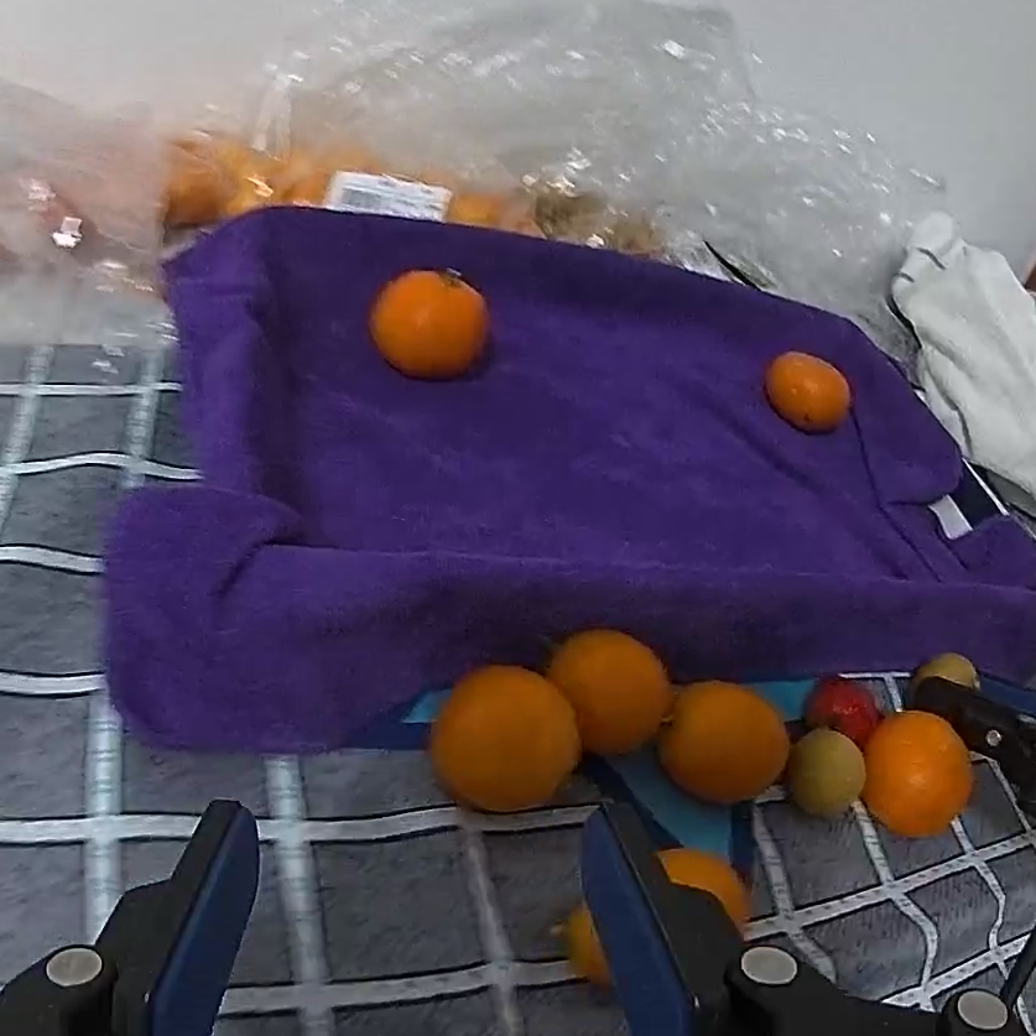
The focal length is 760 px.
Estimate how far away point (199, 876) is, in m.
0.091
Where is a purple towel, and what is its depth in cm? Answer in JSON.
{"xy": [579, 511], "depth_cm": 24.8}
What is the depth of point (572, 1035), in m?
0.147
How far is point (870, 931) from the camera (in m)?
0.173
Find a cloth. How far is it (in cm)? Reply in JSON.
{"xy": [999, 344], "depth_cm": 33.7}
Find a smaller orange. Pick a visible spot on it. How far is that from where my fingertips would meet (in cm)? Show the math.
Where the fingertips would meet: at (416, 822), depth ≈ 13.1 cm
Smaller orange: at (428, 322), depth ≈ 25.6 cm
Ahead = object depth − fingertip depth = 25.6 − 13.1 = 12.5 cm
Right of the fingertips ≈ 0.4 cm
Down from the fingertips ≈ -14.2 cm
Straight-line distance = √(ahead² + right² + down²) = √(12.5² + 0.4² + (-14.2)²) = 18.9 cm
